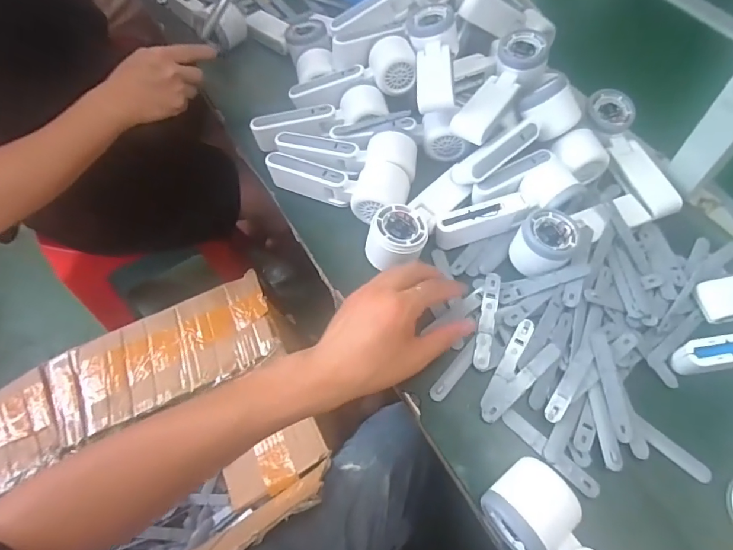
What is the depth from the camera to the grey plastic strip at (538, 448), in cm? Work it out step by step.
Opposite edges: (504, 413), (598, 495)
Real span across the line of sight ≈ 10.8 cm
Apparent span = √((598 − 504)² + (495 − 413)²) = 125 px
Focal length ≈ 450 px
Depth = focal length × real span ÷ apparent span = 450 × 10.8 ÷ 125 = 38.9 cm
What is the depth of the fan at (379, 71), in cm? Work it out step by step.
Opposite edges: (294, 106), (410, 43)
Real span across the line of sight ≈ 16.6 cm
Apparent span = √((410 − 294)² + (106 − 43)²) = 132 px
Depth = focal length × real span ÷ apparent span = 450 × 16.6 ÷ 132 = 56.6 cm
